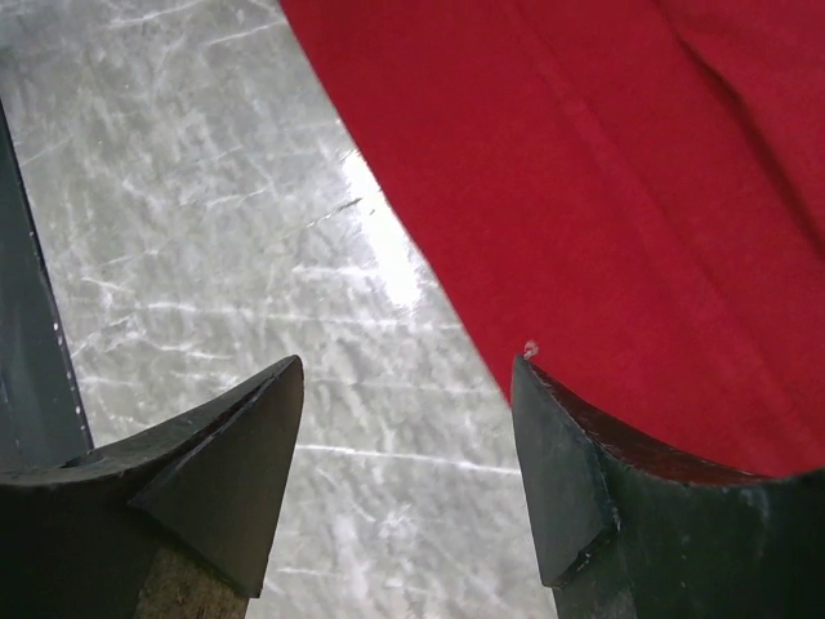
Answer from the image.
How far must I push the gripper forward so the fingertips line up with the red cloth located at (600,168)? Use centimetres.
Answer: 13.1
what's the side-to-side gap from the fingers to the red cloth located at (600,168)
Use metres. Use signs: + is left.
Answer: -0.092
